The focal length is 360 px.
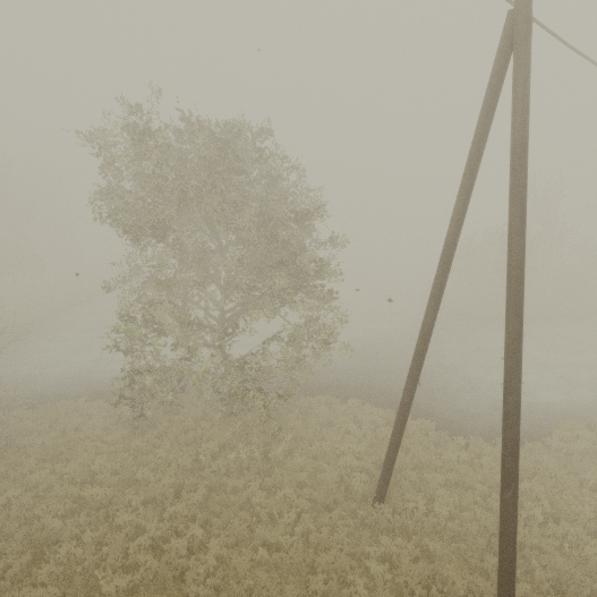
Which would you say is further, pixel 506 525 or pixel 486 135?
pixel 506 525

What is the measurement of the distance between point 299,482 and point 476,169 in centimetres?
967

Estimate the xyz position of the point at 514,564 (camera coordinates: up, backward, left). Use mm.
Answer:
(-4590, -6317, -3727)

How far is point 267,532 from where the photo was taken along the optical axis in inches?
359

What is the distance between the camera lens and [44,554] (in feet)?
29.5

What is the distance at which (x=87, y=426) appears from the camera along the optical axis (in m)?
13.9

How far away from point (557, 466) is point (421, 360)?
7.54 m

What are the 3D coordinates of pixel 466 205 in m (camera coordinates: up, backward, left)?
(1.59, -6.23, -2.87)

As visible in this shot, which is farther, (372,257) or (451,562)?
(372,257)

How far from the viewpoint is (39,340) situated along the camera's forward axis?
2568 cm

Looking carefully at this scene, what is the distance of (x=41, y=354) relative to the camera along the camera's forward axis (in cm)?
2306

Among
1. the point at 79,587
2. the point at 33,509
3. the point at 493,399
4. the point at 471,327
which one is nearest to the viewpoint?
the point at 79,587

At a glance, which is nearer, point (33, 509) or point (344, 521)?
point (344, 521)

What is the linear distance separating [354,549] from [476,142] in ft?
30.1

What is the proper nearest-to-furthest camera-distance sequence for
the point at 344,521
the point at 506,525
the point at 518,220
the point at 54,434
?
the point at 518,220, the point at 506,525, the point at 344,521, the point at 54,434

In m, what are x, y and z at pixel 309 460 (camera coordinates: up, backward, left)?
(-5.27, -11.84, -0.36)

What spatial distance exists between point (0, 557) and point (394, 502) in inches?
393

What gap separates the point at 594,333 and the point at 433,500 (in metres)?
20.9

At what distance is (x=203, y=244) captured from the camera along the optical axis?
14.5m

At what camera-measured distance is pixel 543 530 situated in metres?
9.10

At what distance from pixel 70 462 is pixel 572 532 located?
14.3 metres
